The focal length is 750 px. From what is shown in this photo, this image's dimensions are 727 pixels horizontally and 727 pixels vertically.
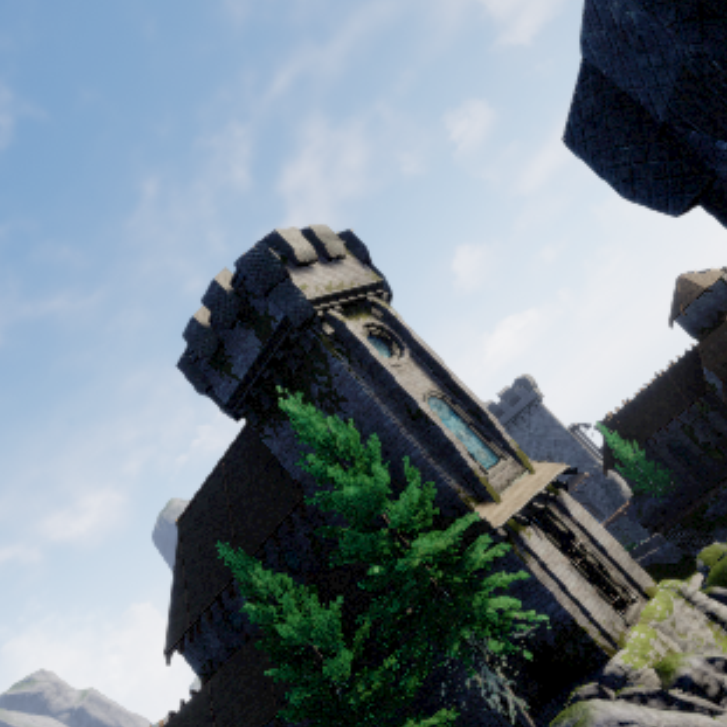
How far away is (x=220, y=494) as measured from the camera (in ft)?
125

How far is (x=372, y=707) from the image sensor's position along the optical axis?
23.7 metres

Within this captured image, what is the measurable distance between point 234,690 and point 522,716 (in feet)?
54.8

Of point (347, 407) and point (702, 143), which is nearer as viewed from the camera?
point (702, 143)

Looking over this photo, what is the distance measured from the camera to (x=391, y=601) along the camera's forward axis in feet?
70.7

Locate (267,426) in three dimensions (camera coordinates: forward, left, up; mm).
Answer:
(32323, 4303, -2823)

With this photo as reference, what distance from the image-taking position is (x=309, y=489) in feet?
104

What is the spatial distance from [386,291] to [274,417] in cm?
776

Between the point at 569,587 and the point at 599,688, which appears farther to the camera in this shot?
the point at 569,587

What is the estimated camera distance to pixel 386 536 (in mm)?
22744

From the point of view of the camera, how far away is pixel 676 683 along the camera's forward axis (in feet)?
79.8

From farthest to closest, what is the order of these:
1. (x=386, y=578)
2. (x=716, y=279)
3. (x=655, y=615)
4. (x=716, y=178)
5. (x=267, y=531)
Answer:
(x=716, y=279)
(x=267, y=531)
(x=655, y=615)
(x=386, y=578)
(x=716, y=178)

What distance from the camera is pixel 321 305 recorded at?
3052 cm

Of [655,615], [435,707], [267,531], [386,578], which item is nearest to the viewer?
[386,578]

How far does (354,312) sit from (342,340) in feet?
7.25

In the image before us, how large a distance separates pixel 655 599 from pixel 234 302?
20.0 metres

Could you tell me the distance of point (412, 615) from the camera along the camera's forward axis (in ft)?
75.9

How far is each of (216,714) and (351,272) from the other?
22047mm

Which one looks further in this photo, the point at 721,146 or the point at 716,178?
the point at 716,178

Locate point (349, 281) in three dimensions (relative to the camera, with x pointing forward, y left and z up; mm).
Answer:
(32788, 756, 3474)

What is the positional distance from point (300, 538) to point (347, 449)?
1045cm

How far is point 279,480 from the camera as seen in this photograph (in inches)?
1310

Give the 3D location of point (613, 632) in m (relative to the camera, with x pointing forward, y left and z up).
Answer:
(26.53, -8.55, -9.40)
